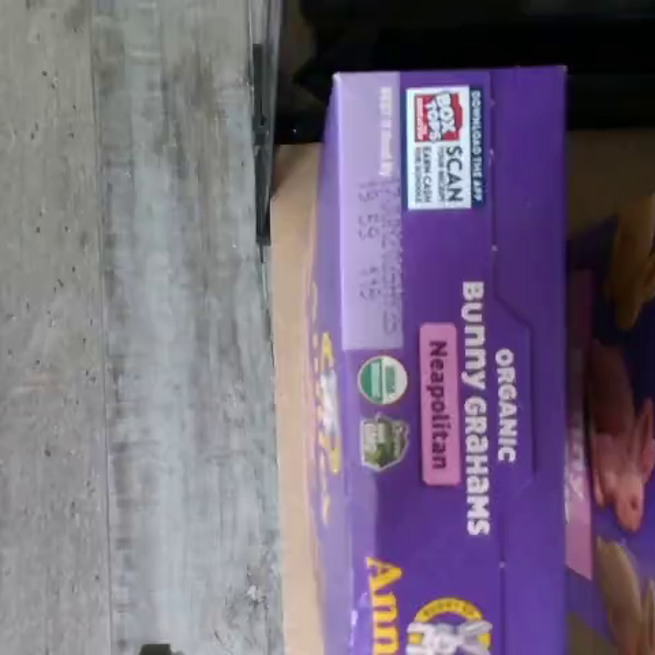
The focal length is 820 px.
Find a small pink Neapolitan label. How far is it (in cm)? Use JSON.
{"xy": [438, 337], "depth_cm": 16.3}
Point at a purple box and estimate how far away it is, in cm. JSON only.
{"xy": [435, 289], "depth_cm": 16.4}
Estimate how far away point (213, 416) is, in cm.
43.6
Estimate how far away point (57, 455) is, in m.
0.434
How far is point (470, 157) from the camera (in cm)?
16.6
